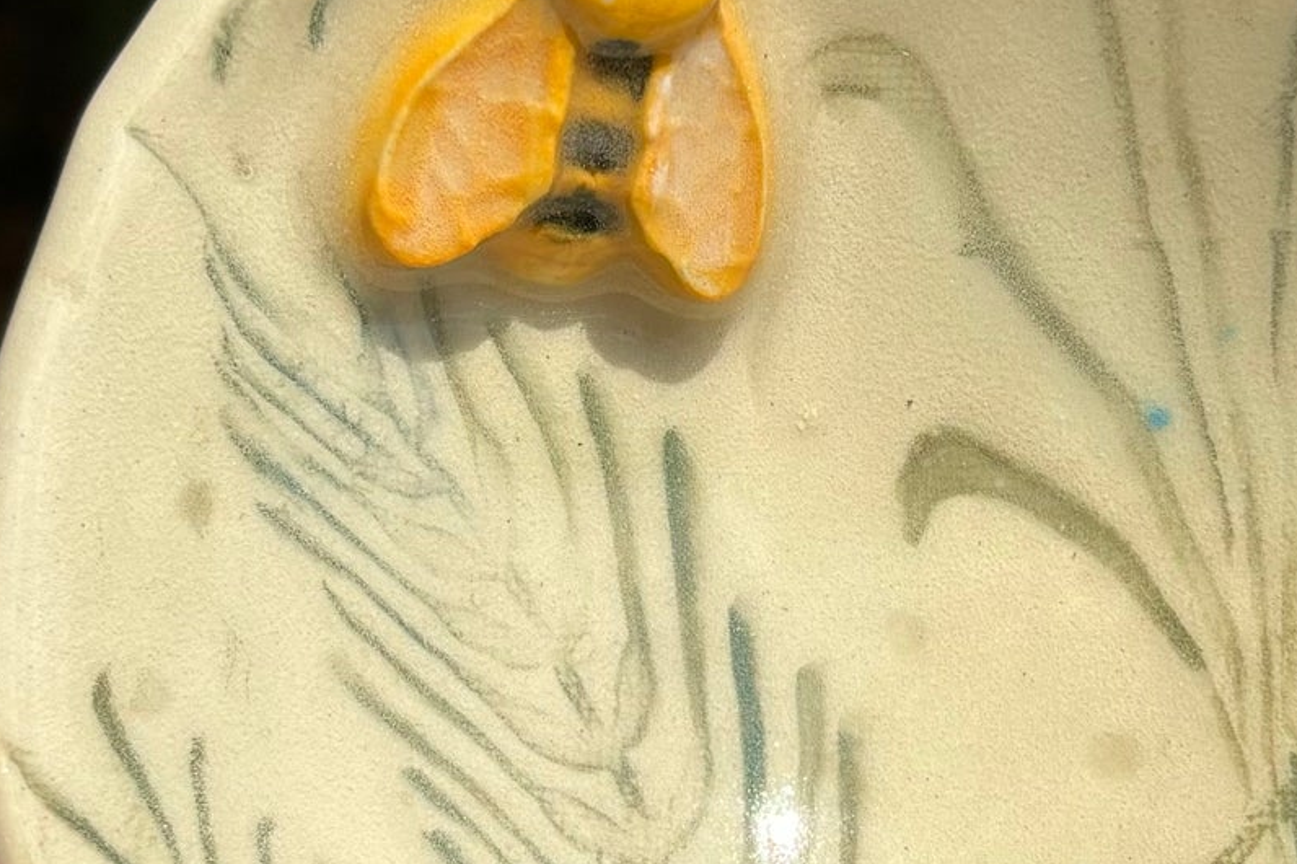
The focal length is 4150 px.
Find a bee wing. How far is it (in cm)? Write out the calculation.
Position in the image: (703, 168)
Edge pixels: (703, 26), (703, 297)
Span in pixels = 297 − 26 = 271 px
True span ≈ 1.5 cm
Distance = focal length × true span / span in pixels = 4150 × 1.5 / 271 = 23.0 cm
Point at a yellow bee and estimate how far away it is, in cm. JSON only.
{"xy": [589, 77], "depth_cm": 23.0}
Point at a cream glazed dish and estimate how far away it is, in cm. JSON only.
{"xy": [923, 623], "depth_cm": 24.9}
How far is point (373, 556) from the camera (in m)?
0.238
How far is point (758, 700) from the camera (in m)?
0.249
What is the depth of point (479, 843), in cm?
24.3
